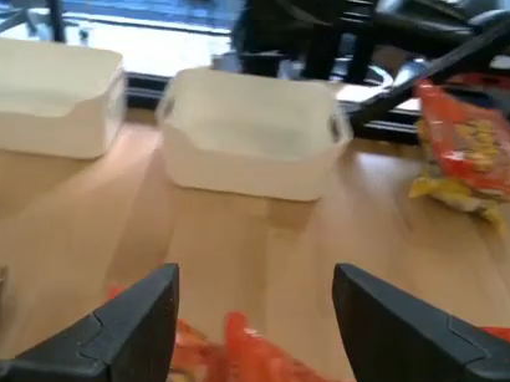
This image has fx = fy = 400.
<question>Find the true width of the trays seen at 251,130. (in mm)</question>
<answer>187 millimetres wide.</answer>
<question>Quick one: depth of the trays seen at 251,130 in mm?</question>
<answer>It's 527 millimetres away.</answer>
